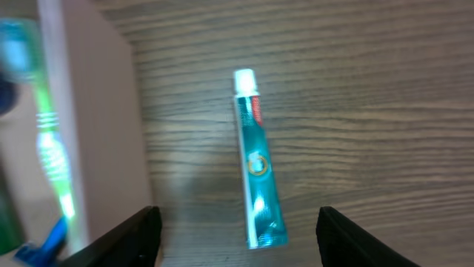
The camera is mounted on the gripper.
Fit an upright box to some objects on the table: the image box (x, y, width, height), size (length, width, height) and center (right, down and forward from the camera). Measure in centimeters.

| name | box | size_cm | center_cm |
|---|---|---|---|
| teal toothpaste tube | [235, 69, 53, 180] | [14.4, 3.0, 2.1] | [1.4, 2.2, 19.6] |

